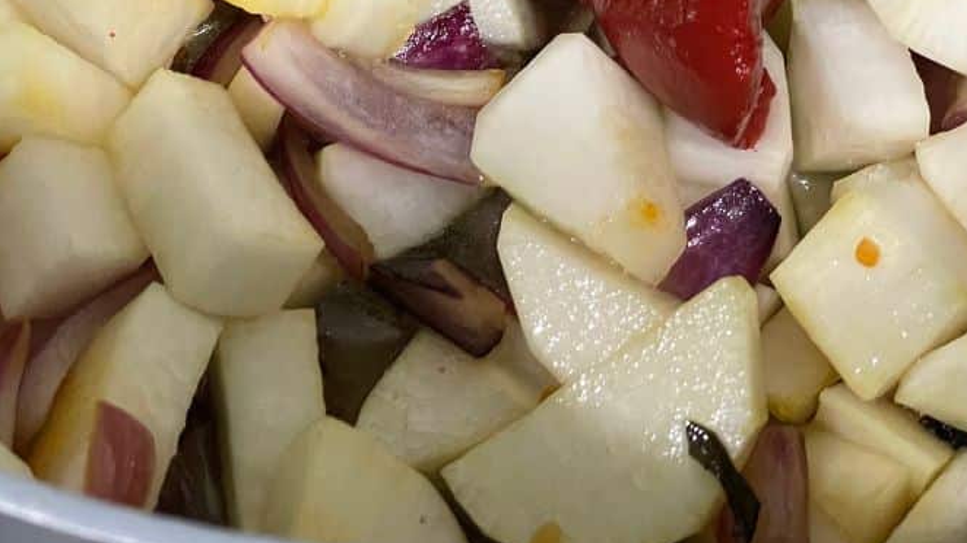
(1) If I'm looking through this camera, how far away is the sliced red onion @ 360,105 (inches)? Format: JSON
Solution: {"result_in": 12.7}
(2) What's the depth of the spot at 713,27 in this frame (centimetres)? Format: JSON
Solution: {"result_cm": 30.7}
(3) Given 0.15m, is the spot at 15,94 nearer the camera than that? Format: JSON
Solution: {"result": false}
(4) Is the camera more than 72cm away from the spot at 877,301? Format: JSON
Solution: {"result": false}
